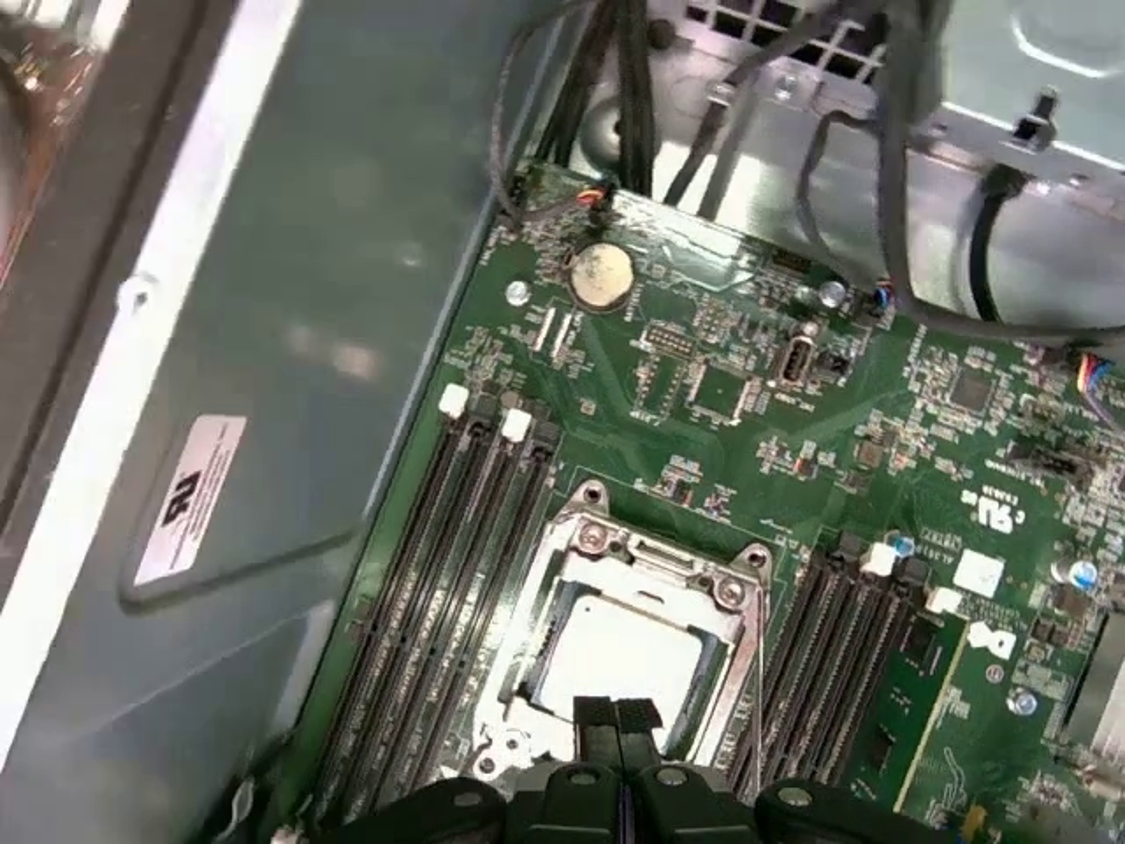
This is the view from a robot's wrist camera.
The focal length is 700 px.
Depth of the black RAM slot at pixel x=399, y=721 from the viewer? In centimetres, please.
22.4 centimeters

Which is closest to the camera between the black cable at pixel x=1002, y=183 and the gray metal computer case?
The gray metal computer case

